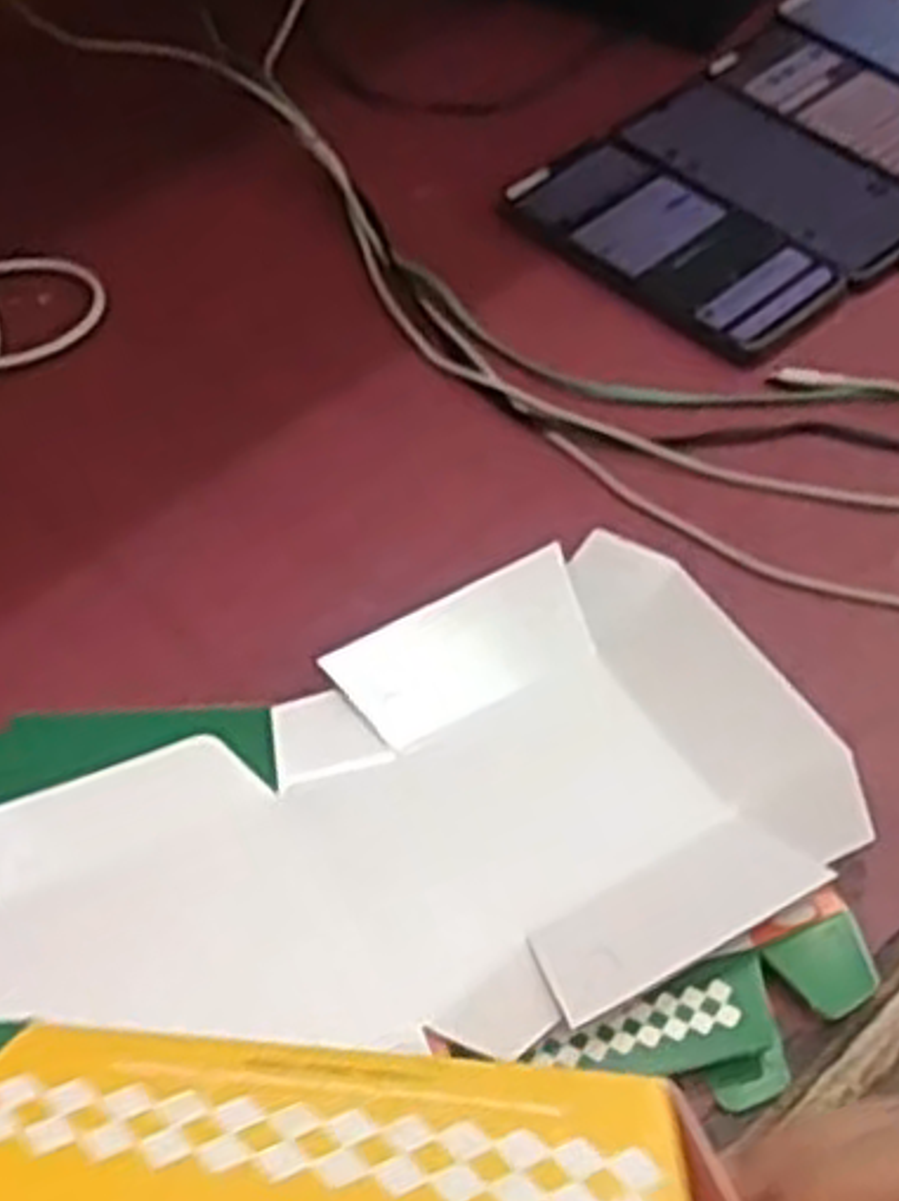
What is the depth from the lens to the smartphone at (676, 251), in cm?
72.0
